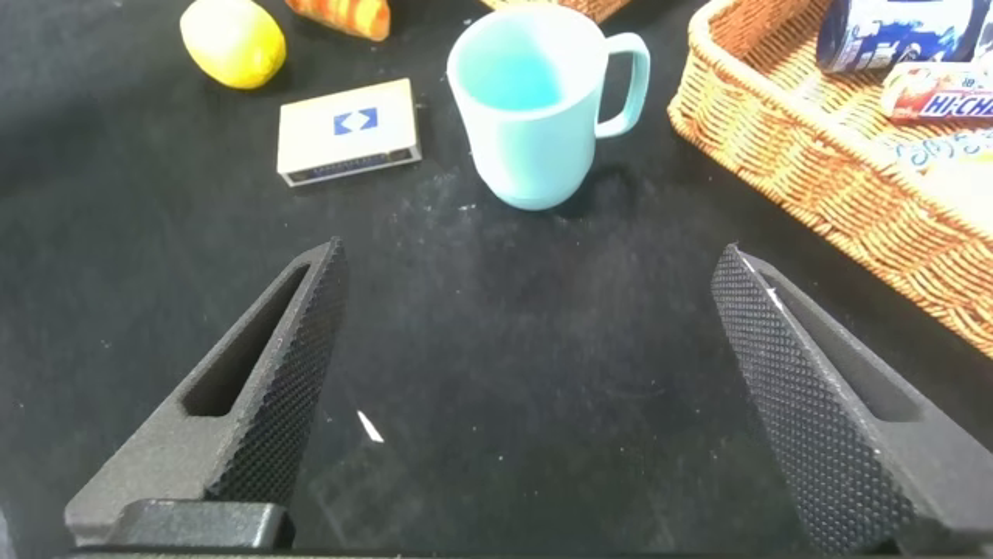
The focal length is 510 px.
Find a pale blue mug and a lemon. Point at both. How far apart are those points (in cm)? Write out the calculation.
Pale blue mug: at (529, 56), depth ≈ 28.7 cm
Lemon: at (233, 33), depth ≈ 36.4 cm
Gap in the image plane ≈ 21.7 cm
Depth gap = 36.4 − 28.7 = 7.7 cm
Total distance = √(gap in the image plane² + depth gap²) = √(21.7² + 7.7²) = 23.0 cm
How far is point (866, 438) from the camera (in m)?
0.073
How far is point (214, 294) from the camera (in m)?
0.327
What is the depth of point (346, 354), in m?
0.300
